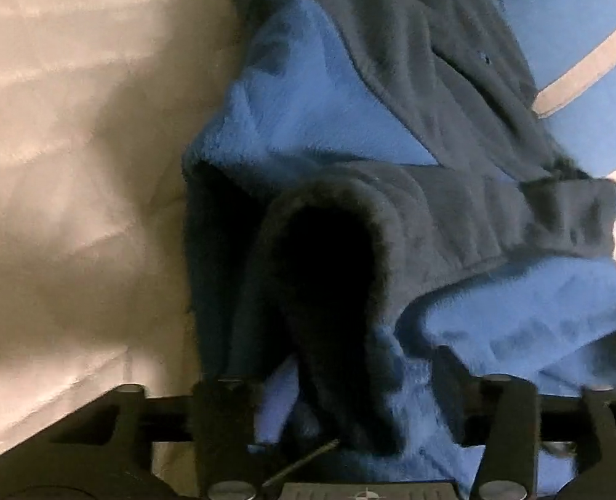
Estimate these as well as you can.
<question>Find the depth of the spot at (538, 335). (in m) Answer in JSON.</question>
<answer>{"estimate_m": 0.255}</answer>
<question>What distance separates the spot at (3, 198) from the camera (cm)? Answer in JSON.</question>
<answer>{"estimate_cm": 13.5}</answer>
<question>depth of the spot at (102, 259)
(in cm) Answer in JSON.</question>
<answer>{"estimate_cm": 15.3}</answer>
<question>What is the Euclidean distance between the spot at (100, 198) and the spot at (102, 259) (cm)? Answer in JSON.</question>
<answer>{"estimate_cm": 2.4}</answer>
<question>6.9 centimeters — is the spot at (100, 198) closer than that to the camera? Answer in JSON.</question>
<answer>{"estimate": false}</answer>
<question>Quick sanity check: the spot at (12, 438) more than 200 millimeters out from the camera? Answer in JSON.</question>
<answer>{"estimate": false}</answer>
